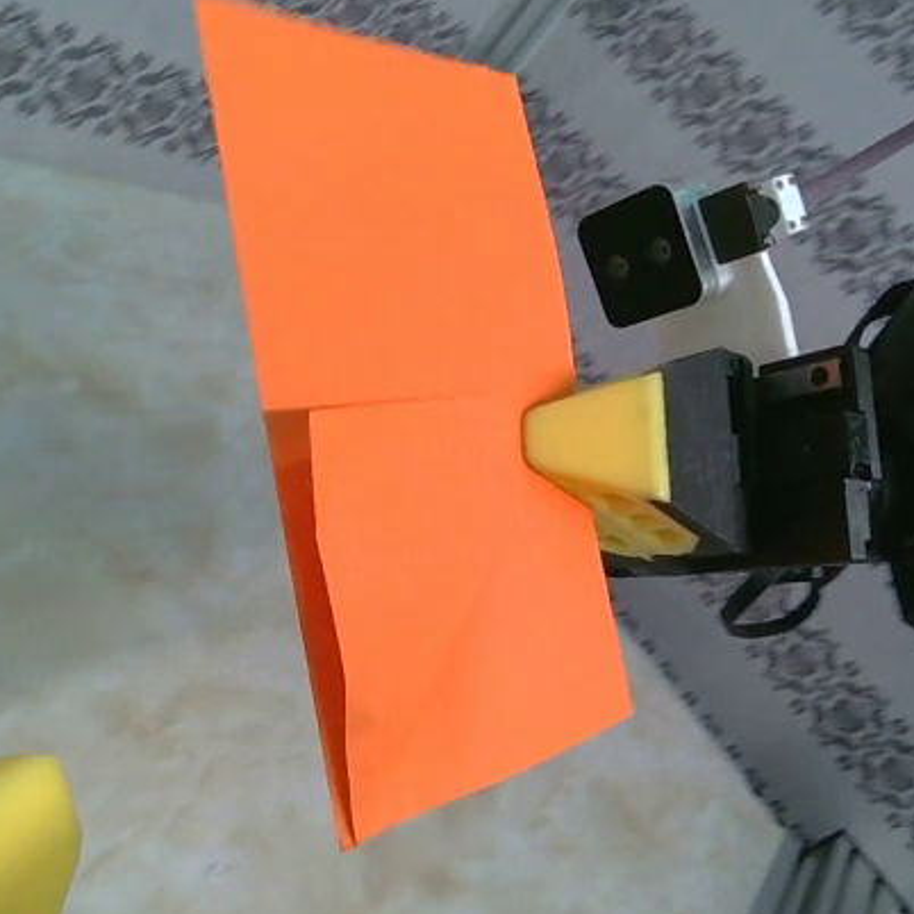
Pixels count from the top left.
In the real world, how long is the orange paper located at (387, 212)? Answer in m. About 0.175 m.
